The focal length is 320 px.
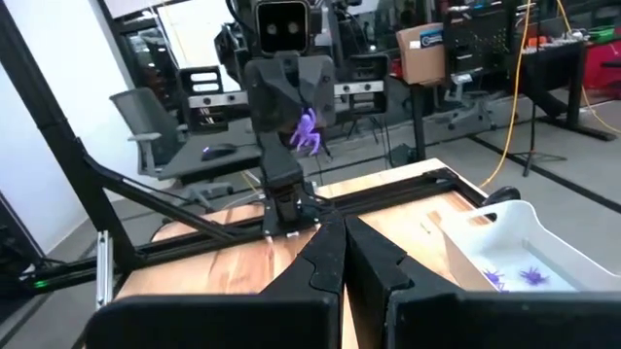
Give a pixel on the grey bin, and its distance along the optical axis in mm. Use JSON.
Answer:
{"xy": [515, 276], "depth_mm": 435}

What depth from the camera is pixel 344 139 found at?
3654 millimetres

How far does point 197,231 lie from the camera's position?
2.410 feet

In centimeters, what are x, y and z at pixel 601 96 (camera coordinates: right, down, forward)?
(296.4, -79.4, 311.1)

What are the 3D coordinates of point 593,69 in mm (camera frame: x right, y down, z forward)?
(2879, -1070, 3107)

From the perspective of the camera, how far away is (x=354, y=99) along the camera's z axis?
294mm

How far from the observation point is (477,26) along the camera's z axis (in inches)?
77.62

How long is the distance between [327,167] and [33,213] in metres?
2.499

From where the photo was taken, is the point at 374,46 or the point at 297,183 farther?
the point at 374,46

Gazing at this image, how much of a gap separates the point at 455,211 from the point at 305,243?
0.304 m

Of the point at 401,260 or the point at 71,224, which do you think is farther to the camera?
the point at 71,224

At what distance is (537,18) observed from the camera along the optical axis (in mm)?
2194

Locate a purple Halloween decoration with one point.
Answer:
[307,130]

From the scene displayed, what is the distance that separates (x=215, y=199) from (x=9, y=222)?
1405 millimetres

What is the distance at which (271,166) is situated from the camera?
2.060ft

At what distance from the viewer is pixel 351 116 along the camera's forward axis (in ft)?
0.984

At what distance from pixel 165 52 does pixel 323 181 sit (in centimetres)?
219.0

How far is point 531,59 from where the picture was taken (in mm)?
2173

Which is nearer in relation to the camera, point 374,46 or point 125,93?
point 125,93
